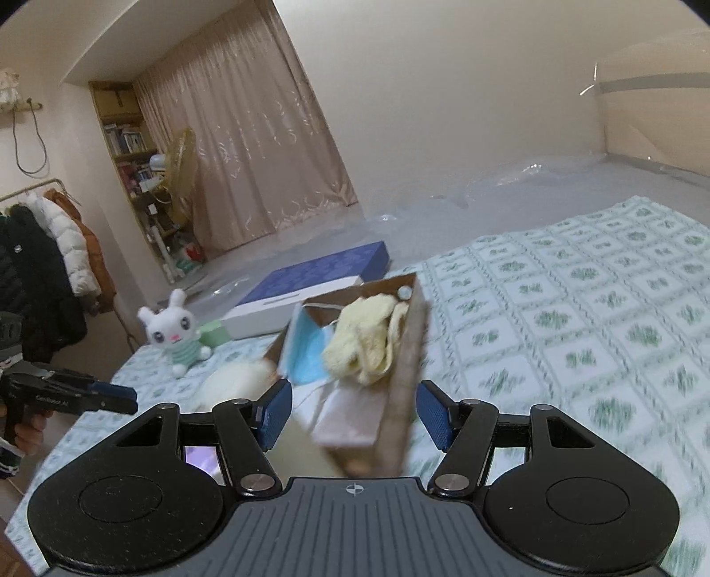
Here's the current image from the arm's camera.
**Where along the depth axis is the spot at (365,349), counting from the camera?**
39.3 cm.

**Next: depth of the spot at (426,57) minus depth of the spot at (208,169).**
-106.5 cm.

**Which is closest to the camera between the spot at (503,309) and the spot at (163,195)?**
The spot at (503,309).

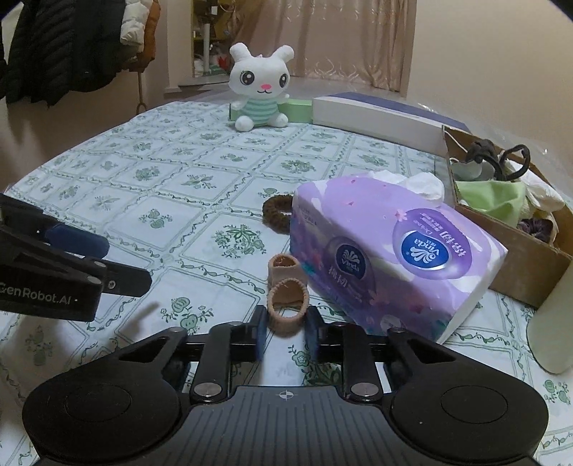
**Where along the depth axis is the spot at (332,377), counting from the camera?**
13.9 cm.

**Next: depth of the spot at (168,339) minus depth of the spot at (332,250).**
-8.3 cm.

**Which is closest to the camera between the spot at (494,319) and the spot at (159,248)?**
The spot at (494,319).

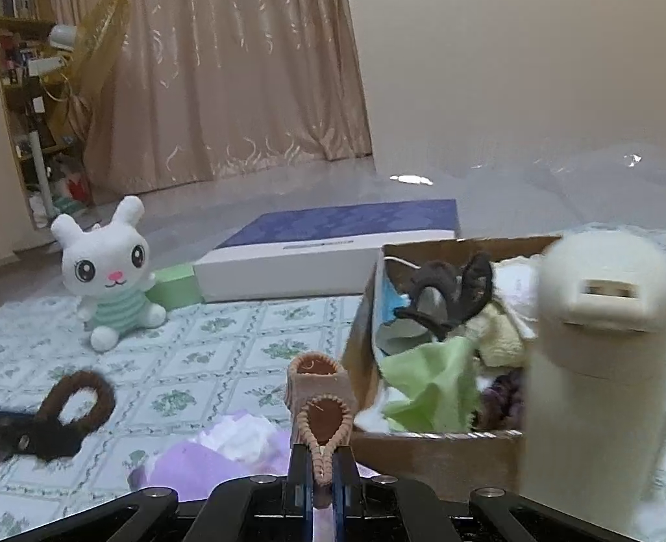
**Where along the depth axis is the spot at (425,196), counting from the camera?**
108.7 cm.

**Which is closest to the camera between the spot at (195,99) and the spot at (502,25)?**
The spot at (502,25).

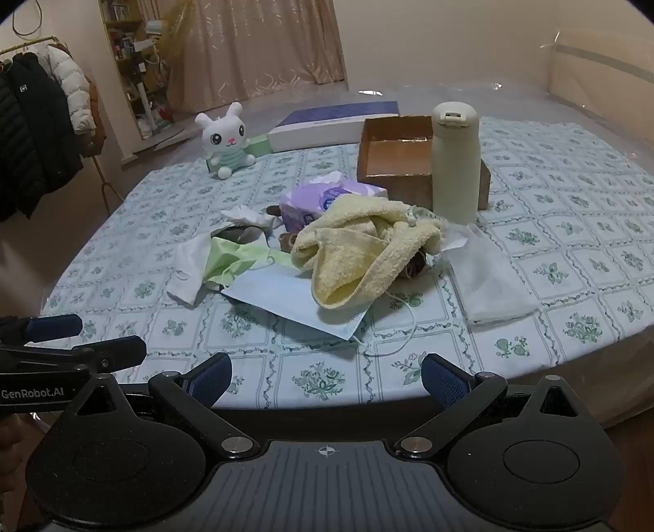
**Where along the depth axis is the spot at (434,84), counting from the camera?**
126.6 cm.

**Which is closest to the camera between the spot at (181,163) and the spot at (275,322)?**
The spot at (275,322).

